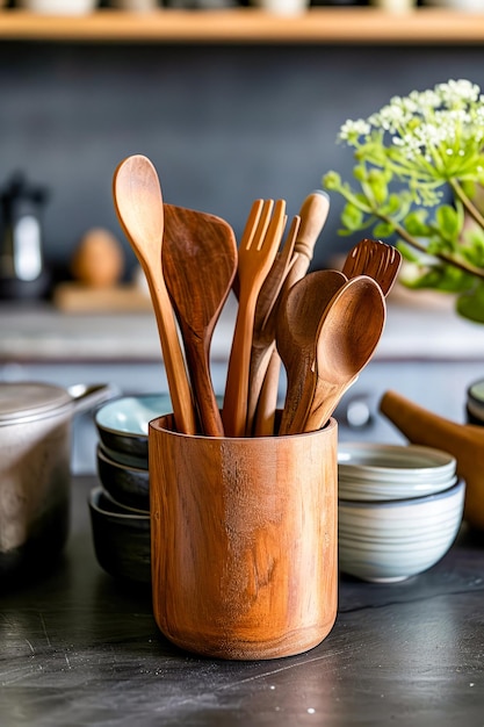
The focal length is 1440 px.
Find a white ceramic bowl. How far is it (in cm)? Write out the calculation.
Pixel: (398, 534)
Edges: (339, 554), (462, 512)
Span in the image = sqrt((462 - 339)^2 + (554 - 512)^2) = 130 px
Real span: about 9.8 cm
Distance = focal length * real span / span in the image = 1440 * 9.8 / 130 = 108.6 cm
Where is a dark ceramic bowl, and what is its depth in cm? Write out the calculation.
Pixel: (120, 539)
Edges: (94, 488), (143, 582)
Span in the image = sqrt((143 - 94)^2 + (582 - 488)^2) = 106 px
Real span: about 8.0 cm
Distance = focal length * real span / span in the image = 1440 * 8.0 / 106 = 108.7 cm
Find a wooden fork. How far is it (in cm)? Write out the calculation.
Pixel: (250, 290)
Edges: (226, 434), (268, 200)
Span in the image = sqrt((268 - 226)^2 + (434 - 200)^2) = 238 px
Real span: about 16.4 cm
Distance = focal length * real span / span in the image = 1440 * 16.4 / 238 = 99.2 cm
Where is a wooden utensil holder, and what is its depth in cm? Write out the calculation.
Pixel: (244, 540)
Edges: (235, 438), (253, 659)
Span in the image = sqrt((253 - 235)^2 + (659 - 438)^2) = 222 px
Real span: about 14.8 cm
Distance = focal length * real span / span in the image = 1440 * 14.8 / 222 = 96.0 cm
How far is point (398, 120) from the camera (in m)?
1.145
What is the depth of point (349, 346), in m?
0.957
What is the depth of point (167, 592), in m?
0.982
